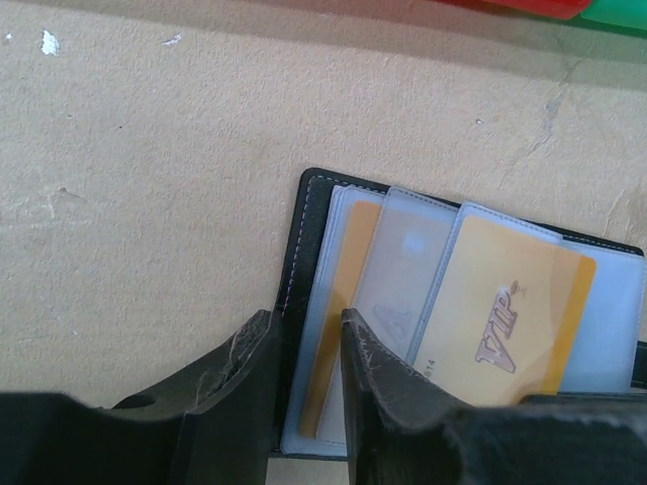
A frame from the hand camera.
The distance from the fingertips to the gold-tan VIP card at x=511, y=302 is 8 centimeters.
